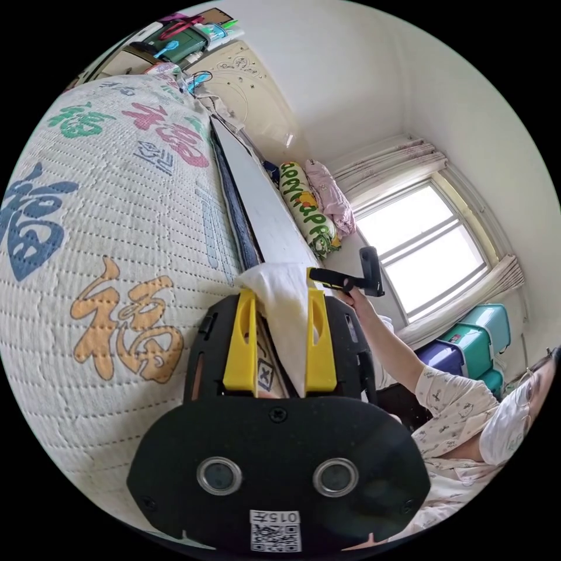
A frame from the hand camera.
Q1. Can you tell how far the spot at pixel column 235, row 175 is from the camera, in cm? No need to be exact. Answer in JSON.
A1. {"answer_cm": 43}

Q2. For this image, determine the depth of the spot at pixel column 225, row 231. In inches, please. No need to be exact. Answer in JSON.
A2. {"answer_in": 10}

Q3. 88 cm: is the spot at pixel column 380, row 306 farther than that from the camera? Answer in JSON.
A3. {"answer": true}

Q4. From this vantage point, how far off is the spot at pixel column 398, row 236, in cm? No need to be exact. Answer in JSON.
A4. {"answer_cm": 211}

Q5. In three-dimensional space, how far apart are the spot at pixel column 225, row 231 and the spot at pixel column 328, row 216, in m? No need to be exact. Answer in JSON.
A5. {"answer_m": 1.67}

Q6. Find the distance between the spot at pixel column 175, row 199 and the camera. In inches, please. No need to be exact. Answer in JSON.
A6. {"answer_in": 7}

